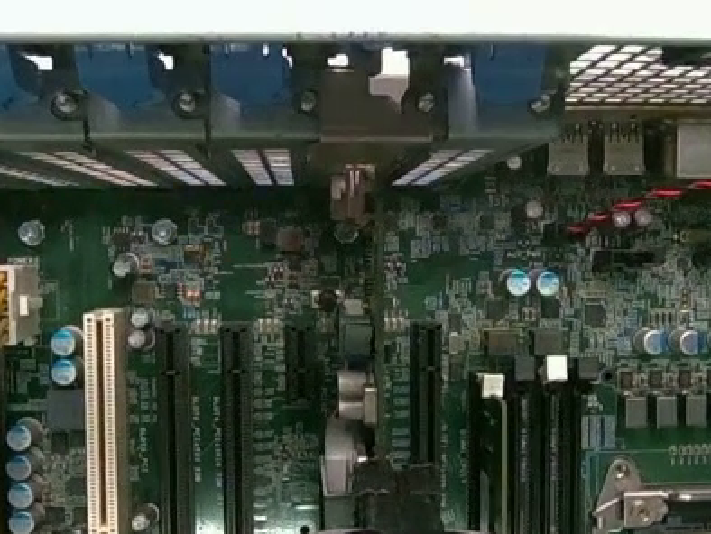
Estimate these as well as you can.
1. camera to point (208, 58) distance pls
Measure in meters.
Roughly 0.118 m from the viewpoint.
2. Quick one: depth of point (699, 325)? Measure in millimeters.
Depth: 240 mm.
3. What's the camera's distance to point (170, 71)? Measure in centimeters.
It's roughly 11.8 cm from the lens.
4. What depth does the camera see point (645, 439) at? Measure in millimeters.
Depth: 240 mm.
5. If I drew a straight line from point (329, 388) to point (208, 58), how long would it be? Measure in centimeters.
I get 13.7 cm.
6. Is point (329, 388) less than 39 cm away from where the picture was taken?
Yep
